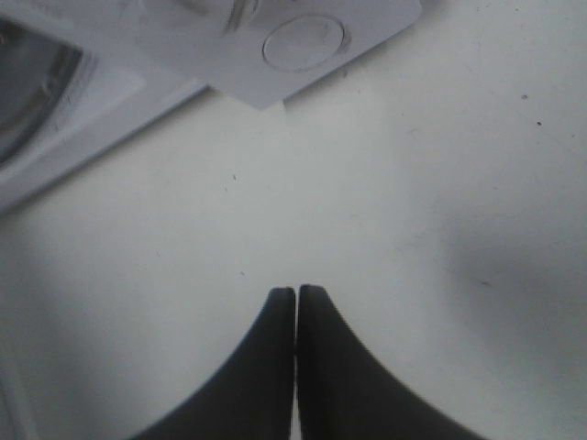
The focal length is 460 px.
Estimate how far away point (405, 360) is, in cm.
19.8
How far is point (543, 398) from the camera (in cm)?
16.9
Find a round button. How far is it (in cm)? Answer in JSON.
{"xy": [303, 41], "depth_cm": 19.4}
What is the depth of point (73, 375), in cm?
31.5
